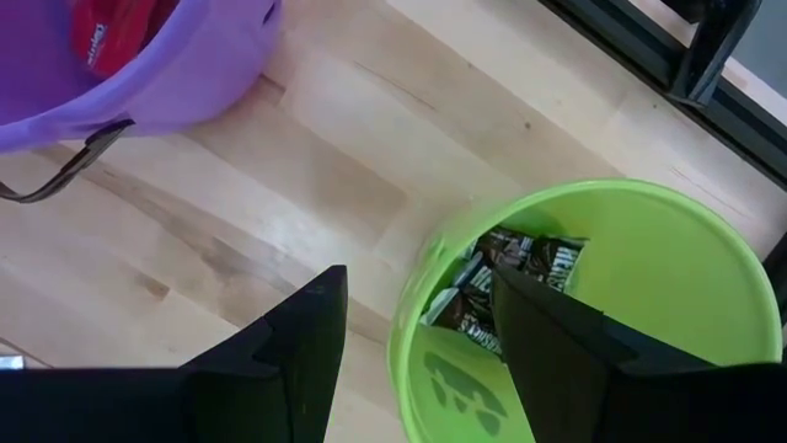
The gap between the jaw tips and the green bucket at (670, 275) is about 14.1 centimetres.
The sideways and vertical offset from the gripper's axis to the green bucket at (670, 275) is 11.9 centimetres to the right and 3.3 centimetres down.
